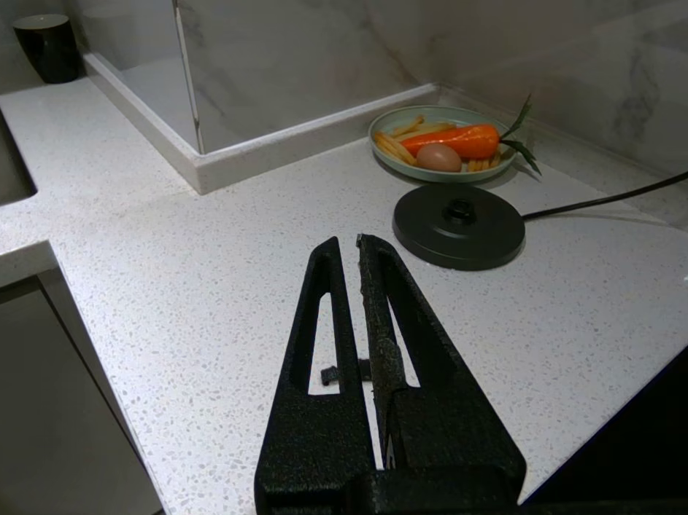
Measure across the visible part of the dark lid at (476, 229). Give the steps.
Actual size ≈ 13.9 cm
Edges: (394, 216), (524, 237)
Apparent size = √((524 − 394)² + (237 − 216)²) = 132 px
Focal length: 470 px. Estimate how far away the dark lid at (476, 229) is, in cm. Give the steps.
Depth = focal length × actual size ÷ apparent size = 470 × 13.9 ÷ 132 = 49.5 cm
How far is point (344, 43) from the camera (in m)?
0.607
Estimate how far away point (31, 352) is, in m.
0.611
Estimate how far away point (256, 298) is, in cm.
45.2
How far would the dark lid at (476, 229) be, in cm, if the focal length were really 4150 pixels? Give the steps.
Depth = focal length × actual size ÷ apparent size = 4150 × 13.9 ÷ 132 = 437.0 cm
